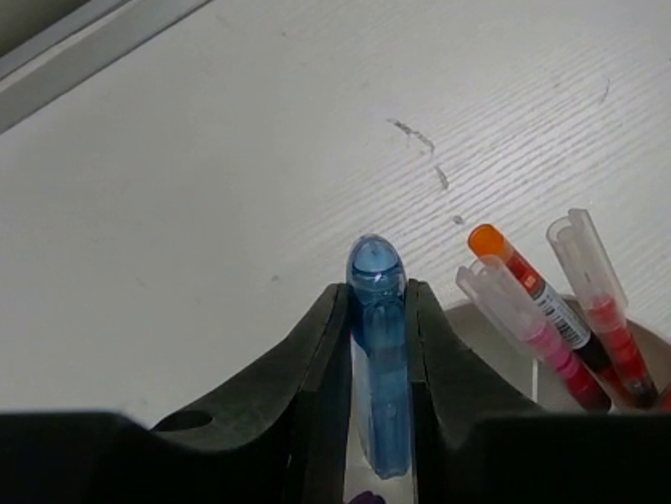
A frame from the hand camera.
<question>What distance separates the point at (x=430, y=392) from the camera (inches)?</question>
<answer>3.3 in</answer>
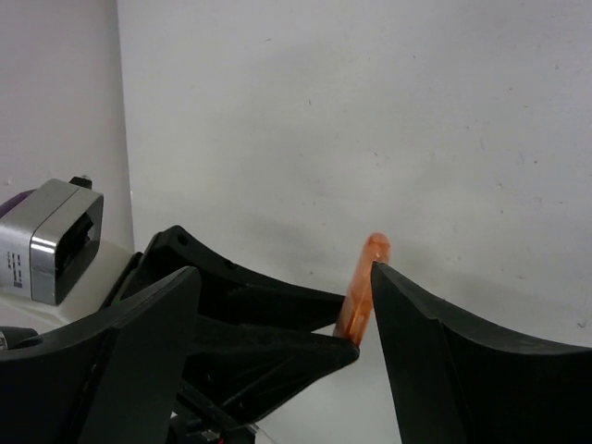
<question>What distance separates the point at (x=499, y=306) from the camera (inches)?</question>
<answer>8.4 in</answer>
